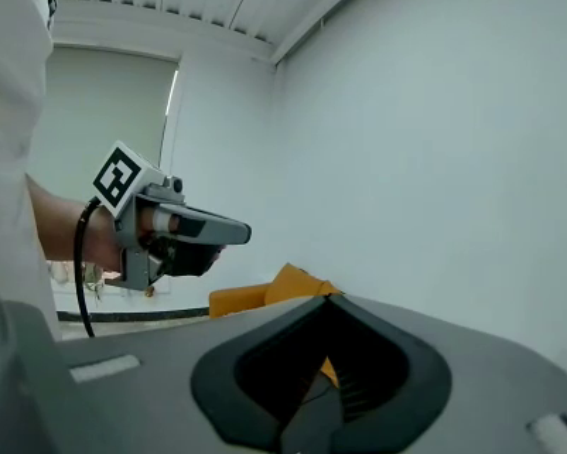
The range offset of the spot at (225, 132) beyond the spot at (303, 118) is 0.36 meters.
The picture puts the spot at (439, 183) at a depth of 0.70 meters.
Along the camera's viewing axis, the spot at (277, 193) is 2.08 meters out.
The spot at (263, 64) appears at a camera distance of 2.03 meters.
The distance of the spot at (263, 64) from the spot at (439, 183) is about 2.31 meters.
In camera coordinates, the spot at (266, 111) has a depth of 2.13 meters.
